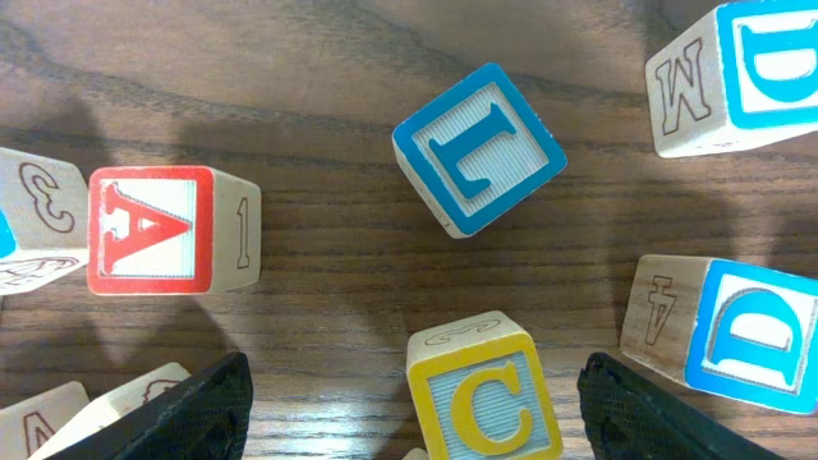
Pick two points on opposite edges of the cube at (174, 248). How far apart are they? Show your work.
Real size ~ 2.9 cm
Opposite edges: (174, 166), (174, 294)
Apparent size = 294 - 166 = 128 px
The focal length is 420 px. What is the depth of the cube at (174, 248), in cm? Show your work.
Depth = focal length * real size / apparent size = 420 * 2.9 / 128 = 9.5 cm
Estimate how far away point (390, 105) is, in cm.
12.6
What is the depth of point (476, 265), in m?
0.124
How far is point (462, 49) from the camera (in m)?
0.126
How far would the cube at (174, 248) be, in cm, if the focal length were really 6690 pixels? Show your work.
Depth = focal length * real size / apparent size = 6690 * 2.9 / 128 = 151.6 cm
